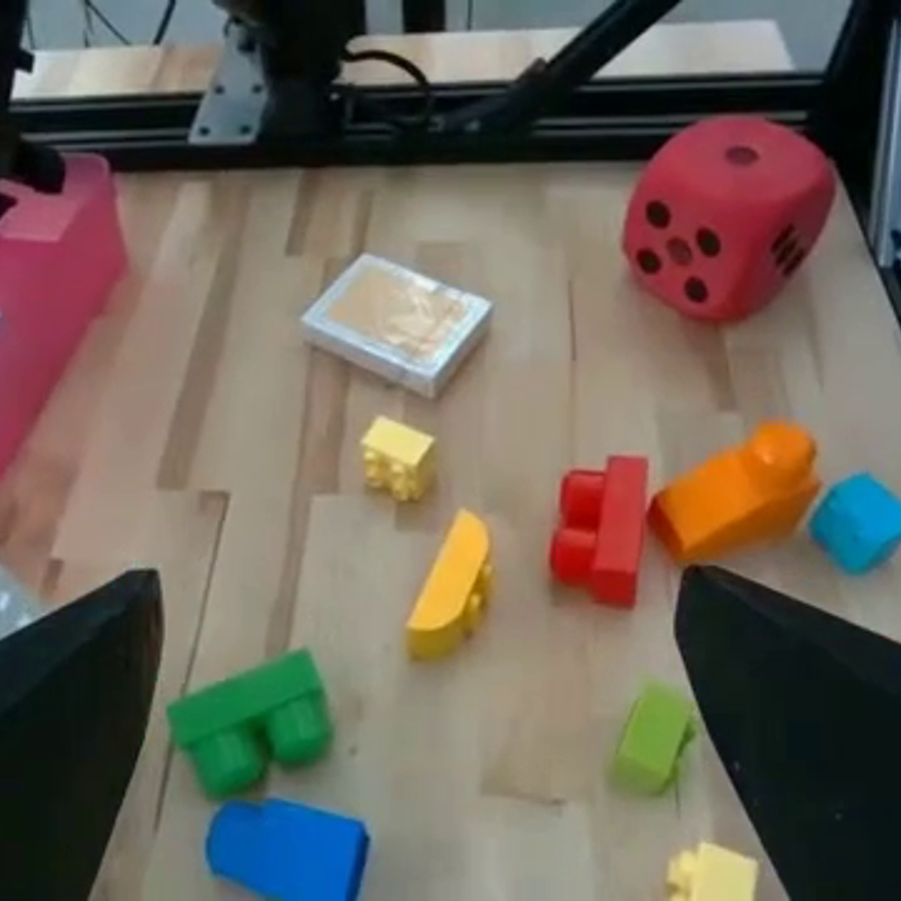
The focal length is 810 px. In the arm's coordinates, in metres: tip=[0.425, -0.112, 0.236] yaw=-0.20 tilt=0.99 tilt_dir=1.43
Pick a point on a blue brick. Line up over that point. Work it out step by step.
Blue brick: pixel (864, 524)
Spot straight below the gripper: (434, 895)
Gap right in the picture ≈ 0.196 m
Gap up in the picture ≈ 0.137 m
Picture right, in the arm's axes = (cos(yaw), sin(yaw)) = (cos(-0.20), sin(-0.20)) = (0.980, -0.199)
Picture up, in the arm's axes = (-sin(yaw), cos(yaw)) = (0.199, 0.980)
Move = gap right × picture right + gap up × picture up = 0.196 × (0.980, -0.199) + 0.137 × (0.199, 0.980) = (0.219, 0.095) m
New position = tip + move = (0.425, -0.112) + (0.219, 0.095) = (0.644, -0.017) m
Distance to move = √(0.219² + 0.095²) = 0.239 m
Lined up to begin with (within 0.02 m)? 0.239 ≥ 0.02, so no
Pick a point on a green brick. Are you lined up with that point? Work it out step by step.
Green brick: pixel (659, 727)
Spot straight below the gripper: (434, 895)
Gap right in the picture ≈ 0.089 m
Gap up in the picture ≈ 0.052 m
Picture right, in the arm's axes = (cos(yaw), sin(yaw)) = (cos(-0.20), sin(-0.20)) = (0.980, -0.199)
Picture up, in the arm's axes = (-sin(yaw), cos(yaw)) = (0.199, 0.980)
Move = gap right × picture right + gap up × picture up = 0.089 × (0.980, -0.199) + 0.052 × (0.199, 0.980) = (0.098, 0.033) m
New position = tip + move = (0.425, -0.112) + (0.098, 0.033) = (0.523, -0.079) m
Distance to move = √(0.098² + 0.033²) = 0.103 m
Lined up (within 0.02 m)? 0.103 ≥ 0.02, so no
